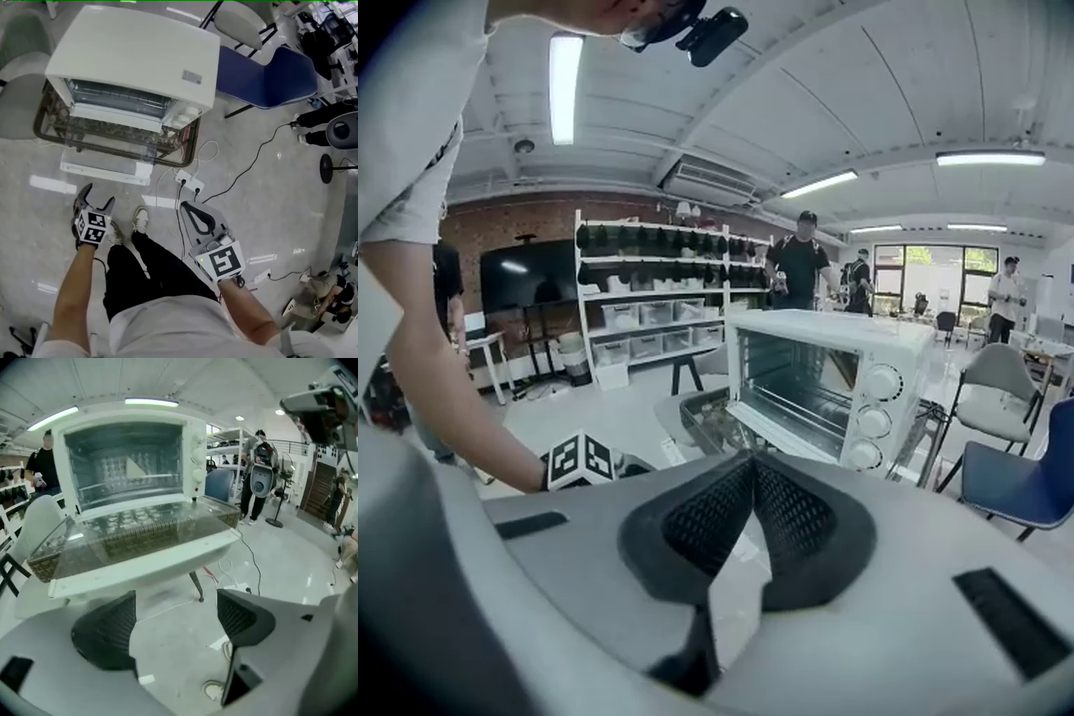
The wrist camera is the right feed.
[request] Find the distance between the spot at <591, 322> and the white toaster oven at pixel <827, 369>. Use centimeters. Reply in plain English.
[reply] 310.1 cm or so.
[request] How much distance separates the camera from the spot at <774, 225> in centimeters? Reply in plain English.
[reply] Looks like 419.2 cm.
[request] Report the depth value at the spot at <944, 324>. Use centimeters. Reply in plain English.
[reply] 303.5 cm, roughly.
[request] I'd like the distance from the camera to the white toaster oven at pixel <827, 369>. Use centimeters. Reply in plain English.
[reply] It's 49.5 cm away.
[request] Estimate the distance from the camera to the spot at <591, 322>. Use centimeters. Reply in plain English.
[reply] 279.7 cm.
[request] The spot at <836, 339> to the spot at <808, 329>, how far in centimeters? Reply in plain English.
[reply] The distance is about 6.2 cm.
